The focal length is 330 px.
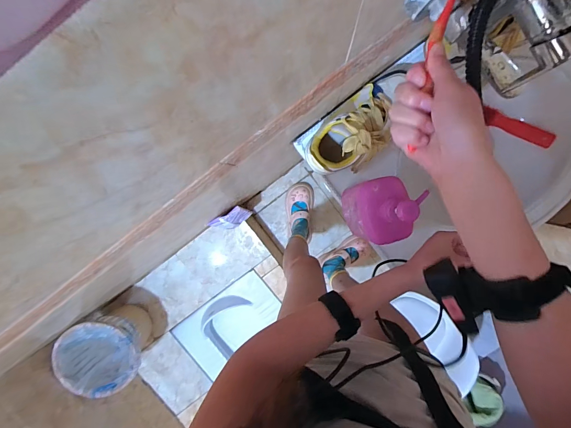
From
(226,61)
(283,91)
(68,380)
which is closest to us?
(226,61)

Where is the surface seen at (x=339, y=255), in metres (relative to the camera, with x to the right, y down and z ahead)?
(0.222, 0.165, 1.284)

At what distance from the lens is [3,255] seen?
234 millimetres

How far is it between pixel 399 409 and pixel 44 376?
1.09m

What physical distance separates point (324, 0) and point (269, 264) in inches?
42.54

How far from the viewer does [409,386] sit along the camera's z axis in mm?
435

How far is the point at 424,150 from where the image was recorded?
0.880 ft

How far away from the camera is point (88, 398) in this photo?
1.13m

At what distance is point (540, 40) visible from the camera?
30.5 cm

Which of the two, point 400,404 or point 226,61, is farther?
point 400,404

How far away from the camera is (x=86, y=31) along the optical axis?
11.7cm

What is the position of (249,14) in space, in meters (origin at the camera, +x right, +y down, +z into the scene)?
(-0.018, -0.102, 0.168)

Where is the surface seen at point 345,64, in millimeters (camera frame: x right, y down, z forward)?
(73, -181, 388)

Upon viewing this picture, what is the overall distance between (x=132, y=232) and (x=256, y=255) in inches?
33.11

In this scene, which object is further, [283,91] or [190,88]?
[283,91]

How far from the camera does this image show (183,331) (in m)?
1.32

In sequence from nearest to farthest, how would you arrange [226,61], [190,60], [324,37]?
[190,60]
[226,61]
[324,37]

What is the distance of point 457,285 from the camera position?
0.28 m

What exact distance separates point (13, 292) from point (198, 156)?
0.22 m

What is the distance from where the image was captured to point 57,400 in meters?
1.06

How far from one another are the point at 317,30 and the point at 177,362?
1385mm

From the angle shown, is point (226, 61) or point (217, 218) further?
point (217, 218)

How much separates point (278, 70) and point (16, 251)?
0.773 ft
